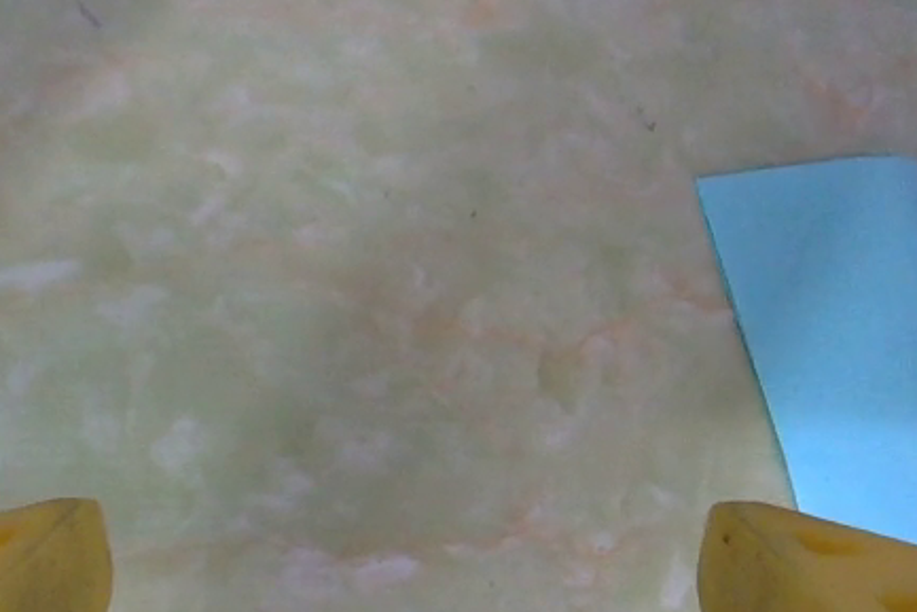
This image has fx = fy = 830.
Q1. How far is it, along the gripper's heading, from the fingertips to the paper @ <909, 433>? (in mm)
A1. 138 millimetres

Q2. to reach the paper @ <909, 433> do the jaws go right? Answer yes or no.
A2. yes

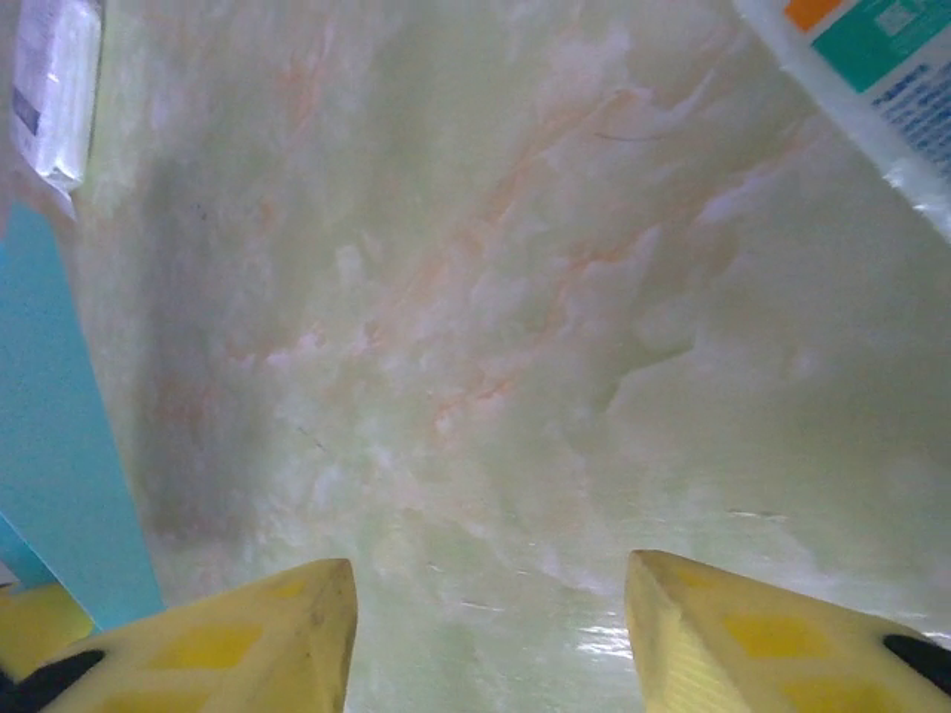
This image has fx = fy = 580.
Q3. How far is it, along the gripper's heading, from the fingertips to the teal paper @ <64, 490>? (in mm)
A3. 86 millimetres

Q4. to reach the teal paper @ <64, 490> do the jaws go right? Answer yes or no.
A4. no

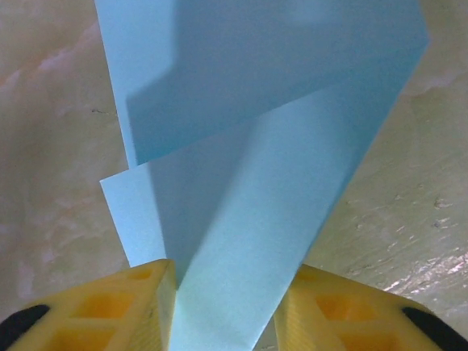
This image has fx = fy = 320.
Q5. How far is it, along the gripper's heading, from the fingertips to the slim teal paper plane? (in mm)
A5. 43 millimetres

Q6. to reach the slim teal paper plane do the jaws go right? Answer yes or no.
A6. yes

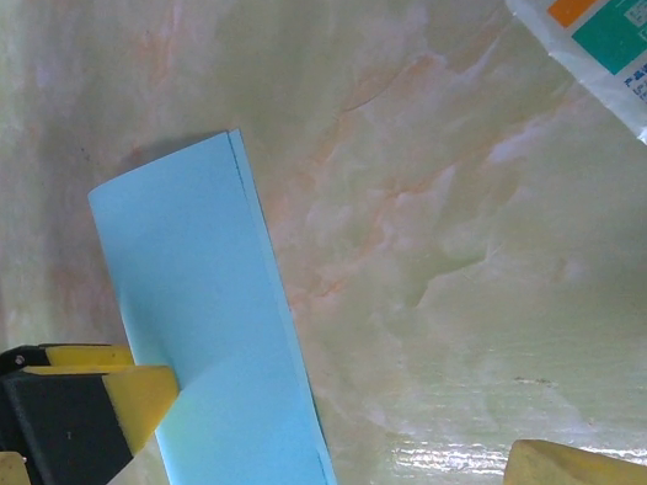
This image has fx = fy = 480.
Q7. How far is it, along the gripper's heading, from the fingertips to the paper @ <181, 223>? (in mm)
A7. 151 millimetres

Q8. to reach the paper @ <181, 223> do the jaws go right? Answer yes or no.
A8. no

